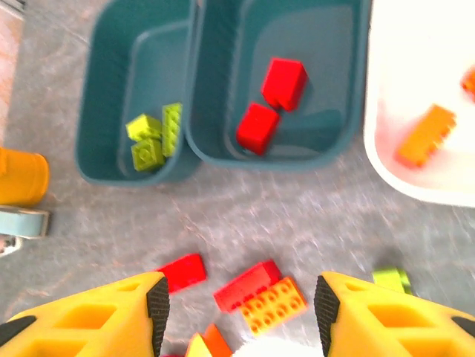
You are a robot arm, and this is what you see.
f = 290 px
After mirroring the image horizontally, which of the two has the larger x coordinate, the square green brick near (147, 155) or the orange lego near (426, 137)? the square green brick
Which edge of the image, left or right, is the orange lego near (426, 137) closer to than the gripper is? right
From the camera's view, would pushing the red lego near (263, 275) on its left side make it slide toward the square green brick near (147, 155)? no
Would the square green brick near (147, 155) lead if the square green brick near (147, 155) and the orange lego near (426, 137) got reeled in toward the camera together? no
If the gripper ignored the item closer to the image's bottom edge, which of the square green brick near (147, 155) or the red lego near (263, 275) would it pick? the square green brick
